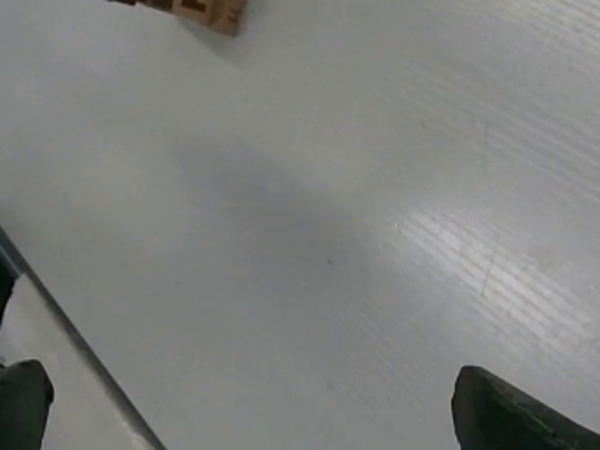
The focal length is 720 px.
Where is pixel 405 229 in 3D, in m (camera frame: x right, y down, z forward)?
(0.052, 0.003, 0.361)

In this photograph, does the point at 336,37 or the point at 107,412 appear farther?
the point at 107,412

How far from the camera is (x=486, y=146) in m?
0.33

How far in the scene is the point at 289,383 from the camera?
41.3 cm

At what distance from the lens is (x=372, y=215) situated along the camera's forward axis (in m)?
0.38

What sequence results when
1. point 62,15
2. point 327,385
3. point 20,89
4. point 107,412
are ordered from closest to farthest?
point 327,385
point 107,412
point 62,15
point 20,89

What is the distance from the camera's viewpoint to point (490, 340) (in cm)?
32.8

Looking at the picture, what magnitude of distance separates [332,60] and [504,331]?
0.17 meters

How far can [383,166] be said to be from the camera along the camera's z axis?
372mm

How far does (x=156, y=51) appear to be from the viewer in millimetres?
506

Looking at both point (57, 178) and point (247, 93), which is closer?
point (247, 93)

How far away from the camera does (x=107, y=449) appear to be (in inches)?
21.24

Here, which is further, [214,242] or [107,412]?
[107,412]

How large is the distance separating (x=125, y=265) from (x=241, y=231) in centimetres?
13.2

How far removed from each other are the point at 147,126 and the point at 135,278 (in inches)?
4.37

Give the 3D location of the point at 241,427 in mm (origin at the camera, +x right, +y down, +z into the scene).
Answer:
(-37, 128, 440)

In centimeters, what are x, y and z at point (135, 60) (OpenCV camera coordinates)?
(-12.0, -11.8, 52.4)

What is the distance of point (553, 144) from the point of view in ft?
1.02

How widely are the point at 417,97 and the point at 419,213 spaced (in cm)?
5.7

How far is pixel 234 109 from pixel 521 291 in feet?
0.71

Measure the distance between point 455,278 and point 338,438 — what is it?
116 mm

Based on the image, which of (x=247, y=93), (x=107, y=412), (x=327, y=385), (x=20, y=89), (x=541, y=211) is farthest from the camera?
(x=20, y=89)

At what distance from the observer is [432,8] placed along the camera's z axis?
35.4 cm
